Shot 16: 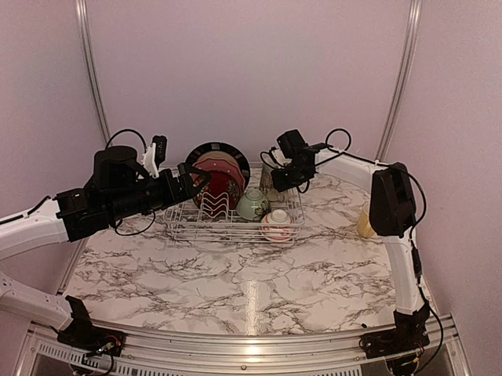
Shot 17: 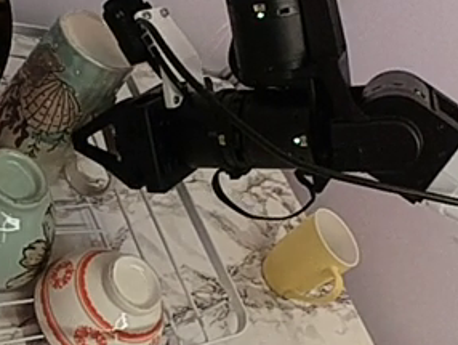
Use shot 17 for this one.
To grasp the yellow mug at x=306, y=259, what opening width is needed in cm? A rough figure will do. About 12 cm
